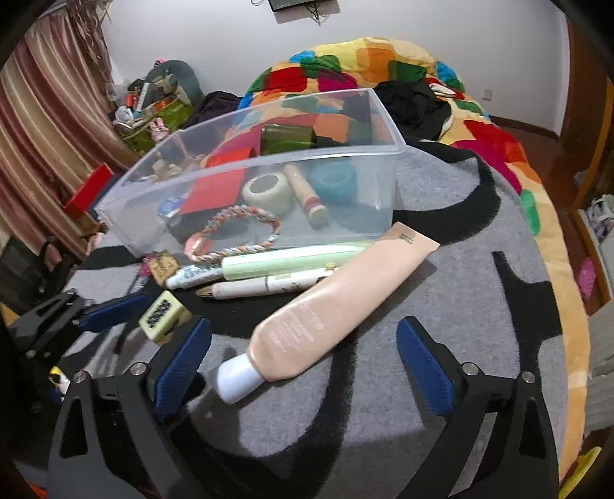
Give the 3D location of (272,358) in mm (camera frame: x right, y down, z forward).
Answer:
(-14, 50, 107)

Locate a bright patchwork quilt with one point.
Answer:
[499, 146]

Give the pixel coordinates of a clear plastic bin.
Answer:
(384, 184)

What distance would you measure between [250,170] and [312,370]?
112 millimetres

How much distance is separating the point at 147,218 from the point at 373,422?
0.690 ft

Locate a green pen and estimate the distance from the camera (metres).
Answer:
(292,261), 0.144 metres

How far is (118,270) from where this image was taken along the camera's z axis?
8.41 inches

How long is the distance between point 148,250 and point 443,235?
26.7cm

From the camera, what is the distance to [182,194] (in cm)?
14.2

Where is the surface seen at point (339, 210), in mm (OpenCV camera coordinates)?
(22, -27, 139)

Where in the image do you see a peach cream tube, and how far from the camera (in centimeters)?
(326, 311), 11.7 centimeters

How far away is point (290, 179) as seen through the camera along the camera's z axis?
12.5 centimetres

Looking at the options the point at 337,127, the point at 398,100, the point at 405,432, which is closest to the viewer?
the point at 405,432

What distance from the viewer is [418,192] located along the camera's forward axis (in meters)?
0.181

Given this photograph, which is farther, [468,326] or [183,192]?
[183,192]

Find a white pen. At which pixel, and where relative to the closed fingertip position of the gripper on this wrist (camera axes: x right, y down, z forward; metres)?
(269, 286), offset (-0.021, -0.018, 0.011)

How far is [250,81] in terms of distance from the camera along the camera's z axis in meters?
1.390

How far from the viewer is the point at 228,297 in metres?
0.148

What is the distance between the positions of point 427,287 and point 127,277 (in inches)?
10.64

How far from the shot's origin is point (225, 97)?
0.871 metres

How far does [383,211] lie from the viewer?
0.444 ft

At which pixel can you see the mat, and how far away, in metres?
[461,307], 0.114 metres

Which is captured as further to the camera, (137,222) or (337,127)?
(337,127)
